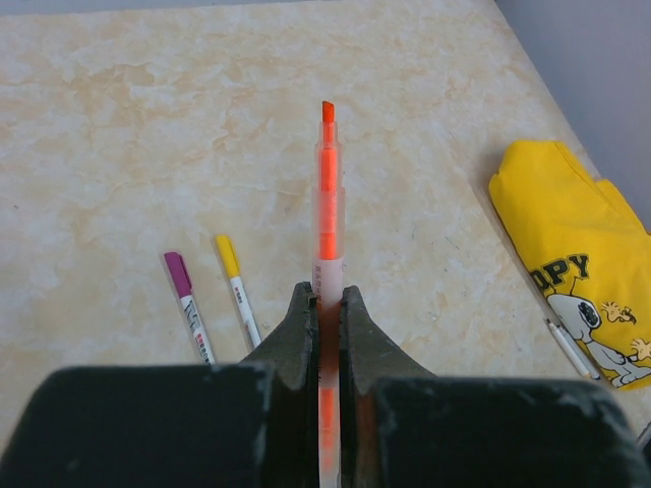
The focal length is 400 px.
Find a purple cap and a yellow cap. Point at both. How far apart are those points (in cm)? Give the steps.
Purple cap: at (173, 258), depth ≈ 34.7 cm
Yellow cap: at (227, 251), depth ≈ 36.7 cm
Difference across the image ≈ 4.3 cm
Depth difference = 36.7 − 34.7 = 2.0 cm
Total distance = √(difference across the image² + depth difference²) = √(4.3² + 2.0²) = 4.7 cm
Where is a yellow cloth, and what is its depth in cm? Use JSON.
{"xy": [582, 243], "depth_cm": 50.0}
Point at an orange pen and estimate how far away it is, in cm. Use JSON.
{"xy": [329, 190], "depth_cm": 11.2}
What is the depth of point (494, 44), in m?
0.667
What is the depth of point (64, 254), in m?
0.323
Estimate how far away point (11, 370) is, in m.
0.287
